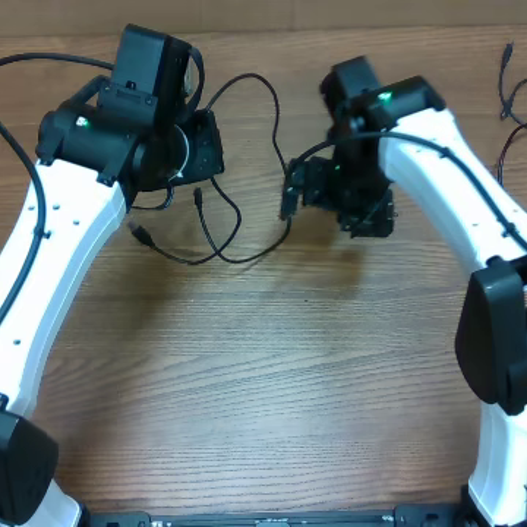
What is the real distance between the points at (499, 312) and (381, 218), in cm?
31.9
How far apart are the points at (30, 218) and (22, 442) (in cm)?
15.2
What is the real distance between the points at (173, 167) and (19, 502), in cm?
31.7
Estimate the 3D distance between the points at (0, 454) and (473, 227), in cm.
37.6
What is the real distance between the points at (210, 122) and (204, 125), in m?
0.007
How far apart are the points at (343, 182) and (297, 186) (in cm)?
7.3
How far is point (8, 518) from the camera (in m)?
0.452
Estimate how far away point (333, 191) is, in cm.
77.0
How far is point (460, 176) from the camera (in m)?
0.553
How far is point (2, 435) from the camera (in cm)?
40.1
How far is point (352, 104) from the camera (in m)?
0.644
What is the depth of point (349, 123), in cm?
63.6
